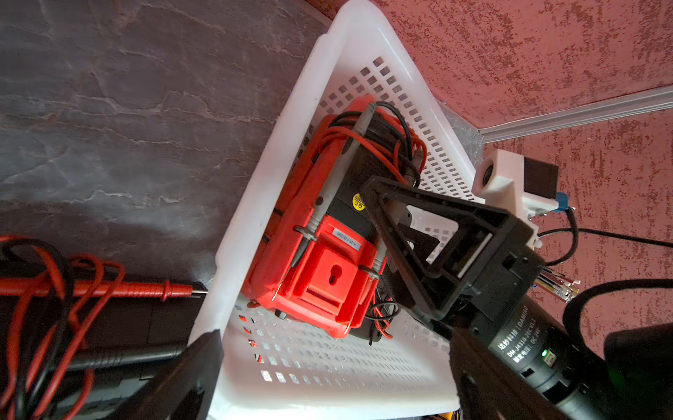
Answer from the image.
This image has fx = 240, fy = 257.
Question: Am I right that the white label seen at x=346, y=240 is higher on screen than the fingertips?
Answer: yes

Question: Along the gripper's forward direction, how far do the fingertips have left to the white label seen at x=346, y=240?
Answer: approx. 8.1 centimeters

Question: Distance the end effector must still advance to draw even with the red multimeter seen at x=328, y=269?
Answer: approx. 6.1 centimeters

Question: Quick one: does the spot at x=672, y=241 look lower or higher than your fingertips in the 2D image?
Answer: higher

